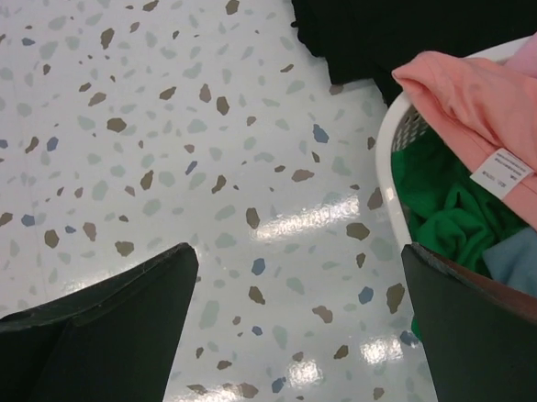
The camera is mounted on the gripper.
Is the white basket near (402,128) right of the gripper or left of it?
Right.
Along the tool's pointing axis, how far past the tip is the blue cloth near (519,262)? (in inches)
0.9 inches.
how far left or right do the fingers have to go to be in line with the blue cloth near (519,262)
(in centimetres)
12.4 centimetres to the right.
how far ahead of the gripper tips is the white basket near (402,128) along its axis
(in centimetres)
13.5 centimetres.
